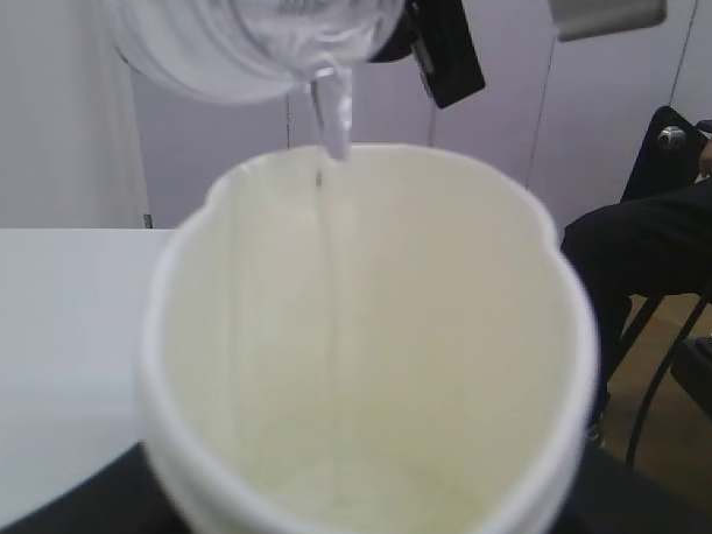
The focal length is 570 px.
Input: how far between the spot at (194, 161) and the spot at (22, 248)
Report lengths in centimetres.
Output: 96.9 cm
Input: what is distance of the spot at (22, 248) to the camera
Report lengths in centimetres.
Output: 43.2 cm
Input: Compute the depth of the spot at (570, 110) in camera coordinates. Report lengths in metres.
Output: 1.522 m
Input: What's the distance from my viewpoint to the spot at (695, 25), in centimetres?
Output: 148.2 cm
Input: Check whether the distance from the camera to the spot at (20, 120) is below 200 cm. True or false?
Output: True
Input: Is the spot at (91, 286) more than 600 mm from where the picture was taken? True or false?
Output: False
